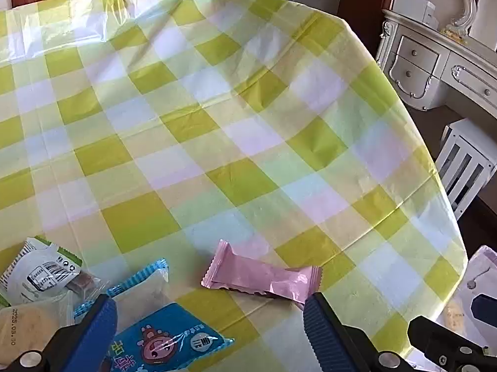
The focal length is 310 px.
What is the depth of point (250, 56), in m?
0.385
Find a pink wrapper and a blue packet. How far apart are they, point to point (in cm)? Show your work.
Pink wrapper: at (235, 272), depth ~ 21.4 cm
Blue packet: at (169, 339), depth ~ 15.3 cm
Gap across the image ~ 4.8 cm
Depth gap = 21.4 - 15.3 = 6.1 cm
Total distance = sqrt(gap across the image**2 + depth gap**2) = sqrt(4.8**2 + 6.1**2) = 7.8 cm
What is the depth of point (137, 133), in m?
0.343
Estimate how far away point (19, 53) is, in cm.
35.7
